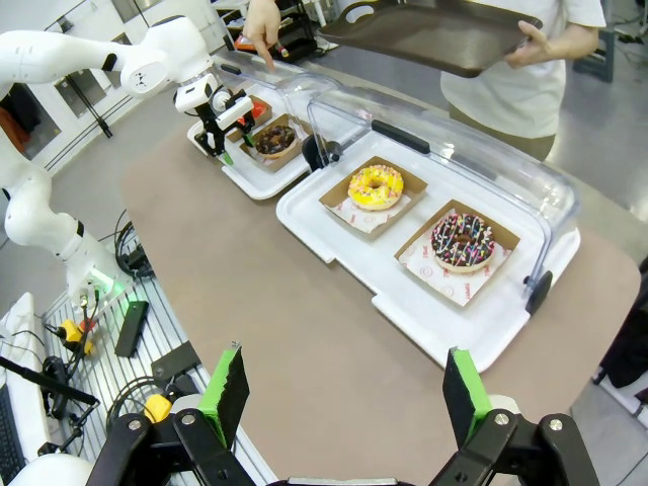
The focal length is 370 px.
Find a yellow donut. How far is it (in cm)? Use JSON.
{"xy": [377, 186], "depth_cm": 62.5}
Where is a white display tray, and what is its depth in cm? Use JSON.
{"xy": [482, 328], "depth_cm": 44.7}
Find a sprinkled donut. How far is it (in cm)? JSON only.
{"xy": [462, 238], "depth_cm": 49.9}
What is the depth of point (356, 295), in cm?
54.3
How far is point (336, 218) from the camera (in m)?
0.63
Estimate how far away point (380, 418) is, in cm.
43.0
